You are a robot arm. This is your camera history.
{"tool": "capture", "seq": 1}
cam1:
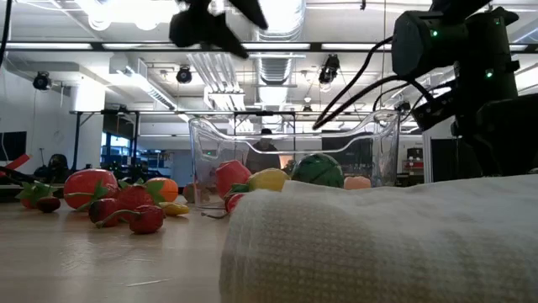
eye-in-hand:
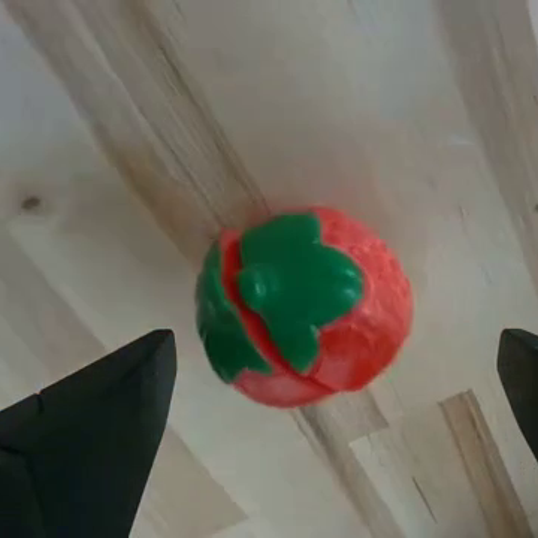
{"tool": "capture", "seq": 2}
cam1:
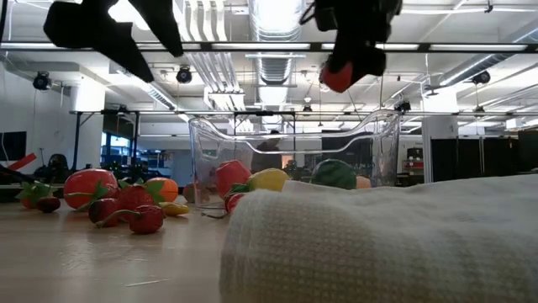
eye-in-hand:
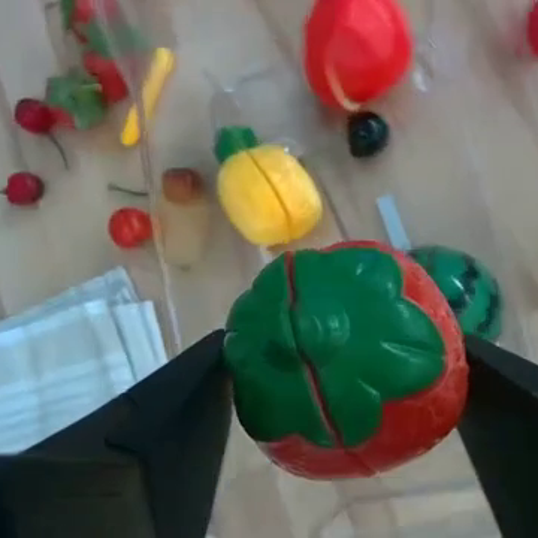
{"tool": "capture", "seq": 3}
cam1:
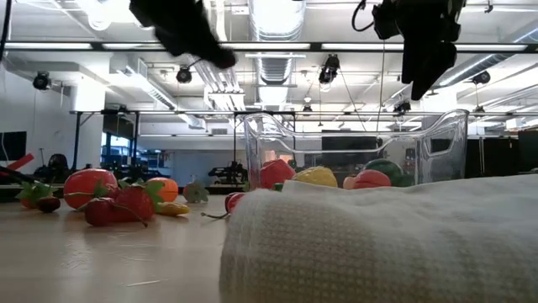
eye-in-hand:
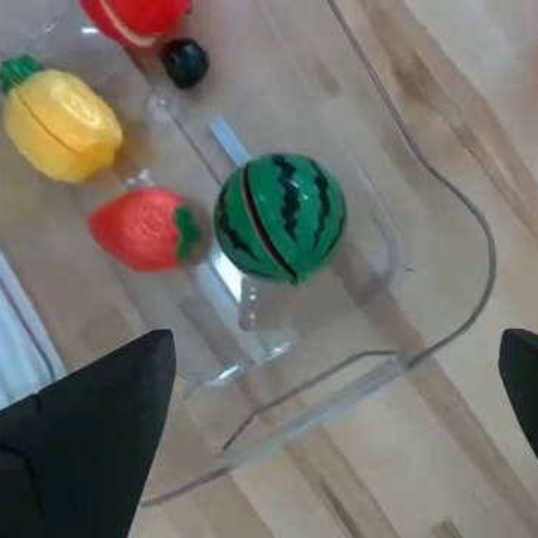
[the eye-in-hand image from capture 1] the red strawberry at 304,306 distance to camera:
9.2 cm
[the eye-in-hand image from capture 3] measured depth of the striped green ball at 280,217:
20.7 cm
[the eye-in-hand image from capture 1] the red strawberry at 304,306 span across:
4.5 cm
